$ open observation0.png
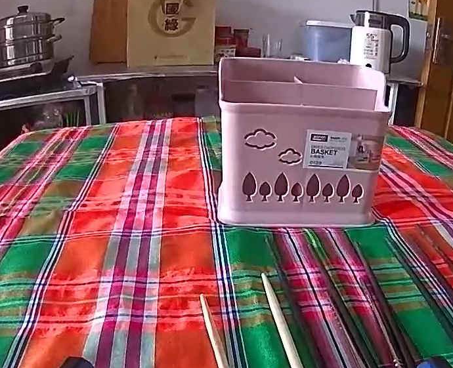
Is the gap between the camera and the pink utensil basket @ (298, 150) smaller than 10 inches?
No
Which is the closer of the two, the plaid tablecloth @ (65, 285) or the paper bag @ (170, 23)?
The plaid tablecloth
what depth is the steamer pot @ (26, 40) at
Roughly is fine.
49 inches
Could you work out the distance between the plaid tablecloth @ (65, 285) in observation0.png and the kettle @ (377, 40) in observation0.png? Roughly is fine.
51 inches
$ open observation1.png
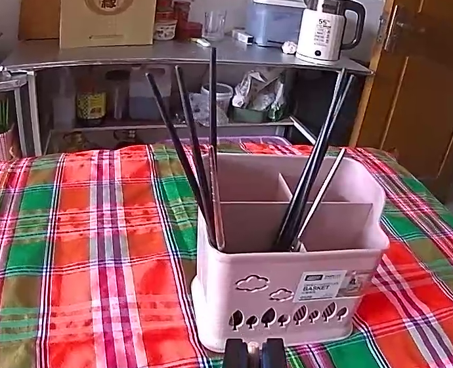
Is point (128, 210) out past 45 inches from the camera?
No
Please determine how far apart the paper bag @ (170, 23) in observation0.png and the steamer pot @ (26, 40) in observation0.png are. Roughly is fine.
20 inches
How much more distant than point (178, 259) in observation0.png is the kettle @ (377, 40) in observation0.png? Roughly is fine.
38 inches
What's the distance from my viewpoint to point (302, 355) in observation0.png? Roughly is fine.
8 inches
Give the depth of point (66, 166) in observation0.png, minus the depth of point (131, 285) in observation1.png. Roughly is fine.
5 inches
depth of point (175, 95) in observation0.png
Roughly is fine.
63 inches
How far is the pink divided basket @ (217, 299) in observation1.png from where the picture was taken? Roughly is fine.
12 inches
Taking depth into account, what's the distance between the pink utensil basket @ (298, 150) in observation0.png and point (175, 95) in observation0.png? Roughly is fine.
52 inches
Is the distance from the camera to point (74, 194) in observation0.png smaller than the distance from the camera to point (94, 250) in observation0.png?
No
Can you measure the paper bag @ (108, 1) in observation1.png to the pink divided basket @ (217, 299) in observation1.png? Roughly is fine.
46 inches
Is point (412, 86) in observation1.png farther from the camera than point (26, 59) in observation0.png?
Yes
